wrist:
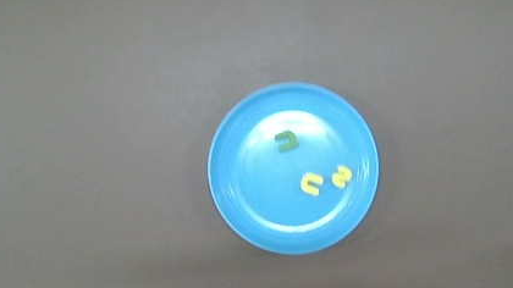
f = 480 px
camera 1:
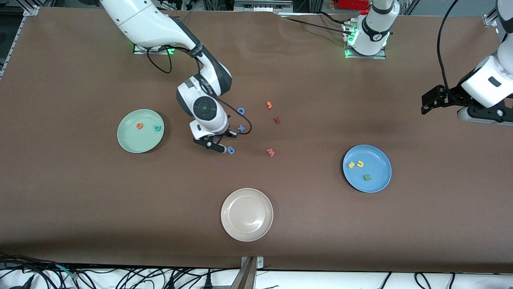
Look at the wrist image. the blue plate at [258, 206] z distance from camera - 568 millimeters
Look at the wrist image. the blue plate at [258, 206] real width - 197 millimeters
